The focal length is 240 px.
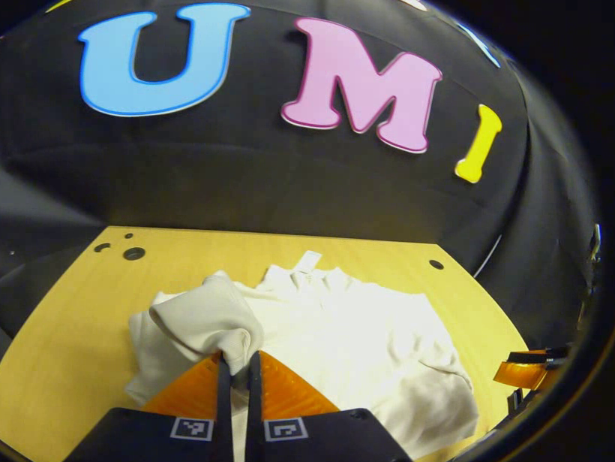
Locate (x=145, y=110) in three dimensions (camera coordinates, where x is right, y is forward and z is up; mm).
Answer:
(-268, 314, 263)

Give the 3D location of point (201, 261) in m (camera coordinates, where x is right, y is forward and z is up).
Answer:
(-0.217, 0.456, -0.069)

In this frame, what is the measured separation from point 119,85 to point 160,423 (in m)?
0.519

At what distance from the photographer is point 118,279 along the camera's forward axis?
33.7 centimetres

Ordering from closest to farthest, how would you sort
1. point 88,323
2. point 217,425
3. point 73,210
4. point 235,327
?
1. point 217,425
2. point 235,327
3. point 88,323
4. point 73,210

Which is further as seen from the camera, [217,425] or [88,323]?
[88,323]

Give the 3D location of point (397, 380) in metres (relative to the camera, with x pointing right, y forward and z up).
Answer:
(0.151, 0.270, -0.232)

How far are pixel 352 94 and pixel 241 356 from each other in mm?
512

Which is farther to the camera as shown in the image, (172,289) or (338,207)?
(338,207)

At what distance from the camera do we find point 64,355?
152mm

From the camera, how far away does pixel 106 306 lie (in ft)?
0.892

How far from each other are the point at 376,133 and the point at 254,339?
1.687ft

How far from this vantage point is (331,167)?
534 mm

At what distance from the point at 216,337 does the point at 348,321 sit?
28.3 cm

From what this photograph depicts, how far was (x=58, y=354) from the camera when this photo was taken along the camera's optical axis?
14.7 cm

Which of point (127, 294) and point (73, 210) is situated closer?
point (127, 294)

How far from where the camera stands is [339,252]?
0.627 metres

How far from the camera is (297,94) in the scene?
39.6cm

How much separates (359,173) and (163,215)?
483mm

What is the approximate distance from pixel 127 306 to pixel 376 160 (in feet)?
2.036

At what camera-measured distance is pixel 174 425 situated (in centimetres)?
4.6

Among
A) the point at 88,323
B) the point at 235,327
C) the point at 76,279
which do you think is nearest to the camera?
the point at 235,327

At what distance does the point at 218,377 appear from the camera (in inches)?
3.74
